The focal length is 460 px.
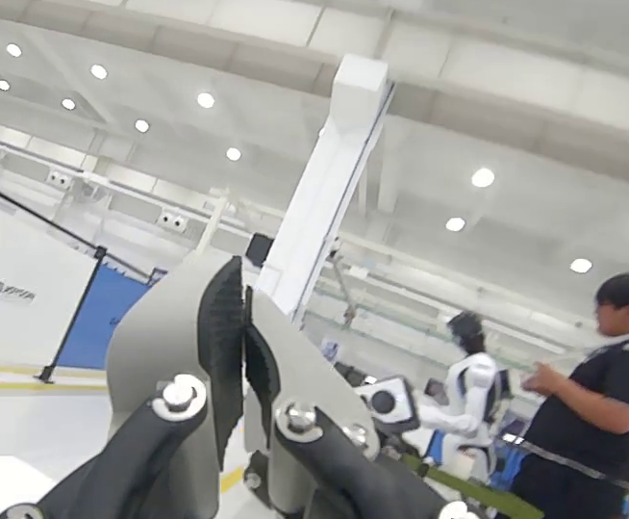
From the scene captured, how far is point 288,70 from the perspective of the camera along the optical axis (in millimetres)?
4795

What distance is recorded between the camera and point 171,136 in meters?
6.619

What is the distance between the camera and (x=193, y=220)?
6.480 meters

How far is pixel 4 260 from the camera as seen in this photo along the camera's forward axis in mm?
2627

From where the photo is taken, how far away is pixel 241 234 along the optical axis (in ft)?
21.349

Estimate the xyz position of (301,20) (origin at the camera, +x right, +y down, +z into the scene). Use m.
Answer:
(-0.117, -2.071, 4.146)

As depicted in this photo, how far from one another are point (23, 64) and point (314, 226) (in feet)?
17.104

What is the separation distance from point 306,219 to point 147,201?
136.52 inches

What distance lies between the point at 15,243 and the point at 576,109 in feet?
13.304

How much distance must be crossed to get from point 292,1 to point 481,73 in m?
1.741

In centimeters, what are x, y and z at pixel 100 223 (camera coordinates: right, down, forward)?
(-310.2, -53.3, 642.2)

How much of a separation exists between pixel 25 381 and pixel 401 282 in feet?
15.809

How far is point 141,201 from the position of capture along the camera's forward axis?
258.66 inches

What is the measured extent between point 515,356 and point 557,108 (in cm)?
380.0

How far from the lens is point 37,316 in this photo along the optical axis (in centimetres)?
306.5

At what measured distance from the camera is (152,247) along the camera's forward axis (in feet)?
21.127

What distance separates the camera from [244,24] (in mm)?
4192

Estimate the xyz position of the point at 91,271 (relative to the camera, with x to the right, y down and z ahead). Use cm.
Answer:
(-177.1, 8.3, 348.9)
